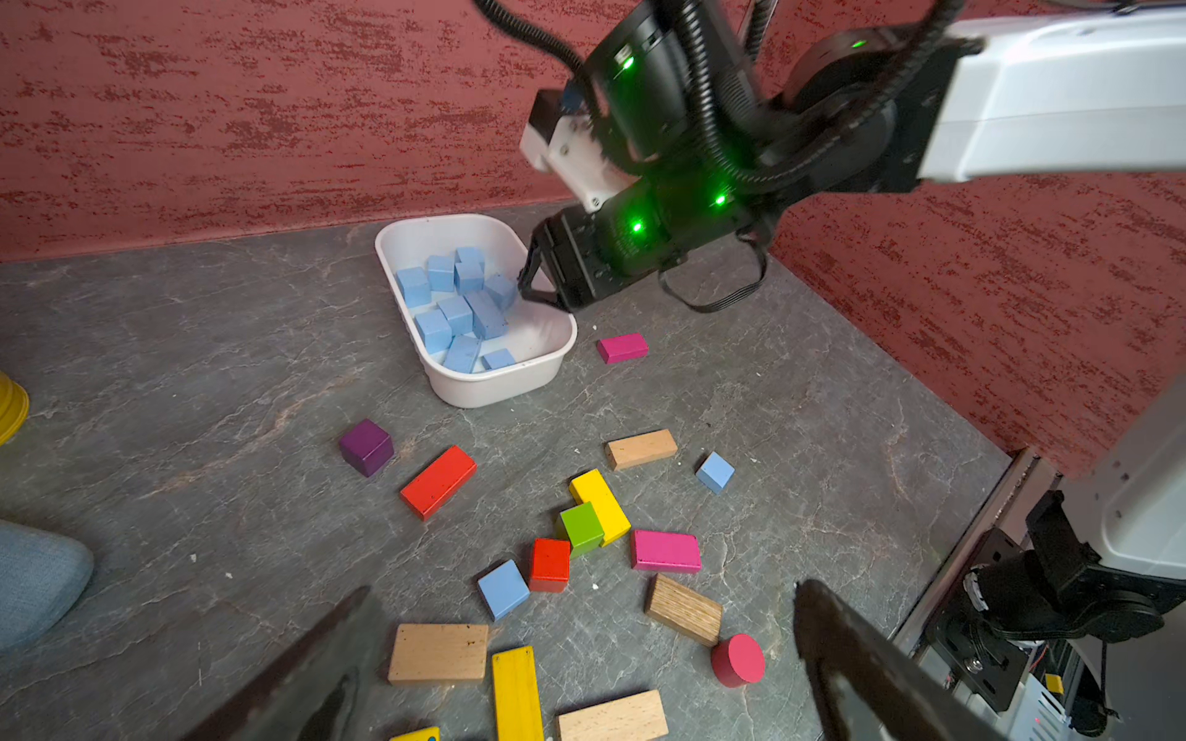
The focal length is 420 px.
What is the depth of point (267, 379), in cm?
39.9
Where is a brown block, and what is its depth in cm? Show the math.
Position in the image: (685, 611)
Edges: (650, 593), (719, 628)
Span in the image = √((719 − 650)² + (628 − 593)²) = 77 px
Actual span ≈ 6.2 cm
Depth = focal length × actual span ÷ span in the image = 420 × 6.2 ÷ 77 = 33.8 cm
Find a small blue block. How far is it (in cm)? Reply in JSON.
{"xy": [504, 588], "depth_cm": 32.0}
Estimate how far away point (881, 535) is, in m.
0.452
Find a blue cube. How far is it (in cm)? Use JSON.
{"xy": [414, 279], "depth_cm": 48.5}
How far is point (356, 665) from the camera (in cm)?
8.5
